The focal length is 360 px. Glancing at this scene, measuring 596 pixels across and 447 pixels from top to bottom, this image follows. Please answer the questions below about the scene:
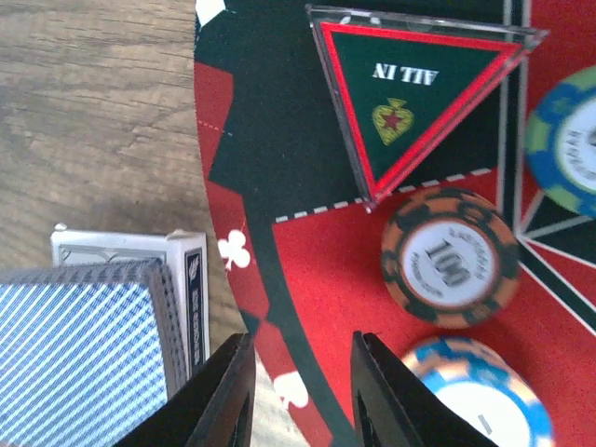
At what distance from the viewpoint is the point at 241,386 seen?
8.2 centimetres

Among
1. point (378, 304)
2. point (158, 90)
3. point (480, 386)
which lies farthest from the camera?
point (158, 90)

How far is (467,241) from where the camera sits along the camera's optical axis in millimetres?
108

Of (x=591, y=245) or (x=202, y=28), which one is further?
(x=202, y=28)

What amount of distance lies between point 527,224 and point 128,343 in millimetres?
131

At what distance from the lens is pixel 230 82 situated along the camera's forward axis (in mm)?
136

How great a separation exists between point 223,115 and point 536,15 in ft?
0.35

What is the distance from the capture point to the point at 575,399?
0.370 feet

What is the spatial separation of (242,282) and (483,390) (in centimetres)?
8.9

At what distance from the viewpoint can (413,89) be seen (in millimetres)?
113

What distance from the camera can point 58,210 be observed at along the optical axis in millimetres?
173

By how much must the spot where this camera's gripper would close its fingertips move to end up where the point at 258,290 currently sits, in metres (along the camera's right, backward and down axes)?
(-0.016, -0.047, -0.008)

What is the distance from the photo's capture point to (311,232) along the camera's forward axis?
13.3 centimetres

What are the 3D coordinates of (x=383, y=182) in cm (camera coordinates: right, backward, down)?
(2.9, -11.9, -1.4)

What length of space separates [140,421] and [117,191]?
9.5 cm

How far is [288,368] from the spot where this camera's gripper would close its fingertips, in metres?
0.05

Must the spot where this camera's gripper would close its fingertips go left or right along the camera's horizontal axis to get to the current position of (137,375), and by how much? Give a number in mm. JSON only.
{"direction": "left", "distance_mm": 52}

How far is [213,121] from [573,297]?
0.14 m

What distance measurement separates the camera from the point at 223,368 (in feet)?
0.23

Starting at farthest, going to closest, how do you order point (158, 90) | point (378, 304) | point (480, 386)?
point (158, 90), point (378, 304), point (480, 386)

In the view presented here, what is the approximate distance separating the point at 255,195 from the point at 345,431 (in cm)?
9.7

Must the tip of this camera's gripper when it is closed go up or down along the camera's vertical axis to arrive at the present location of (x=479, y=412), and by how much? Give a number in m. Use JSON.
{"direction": "down", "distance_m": 0.021}

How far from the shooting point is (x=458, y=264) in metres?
0.11

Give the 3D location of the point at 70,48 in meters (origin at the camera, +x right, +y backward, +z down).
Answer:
(-0.101, -0.160, -0.078)

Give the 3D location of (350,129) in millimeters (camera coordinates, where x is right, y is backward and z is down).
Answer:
(18, -121, -31)

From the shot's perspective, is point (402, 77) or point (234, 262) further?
point (234, 262)

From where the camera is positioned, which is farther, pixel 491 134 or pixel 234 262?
pixel 234 262
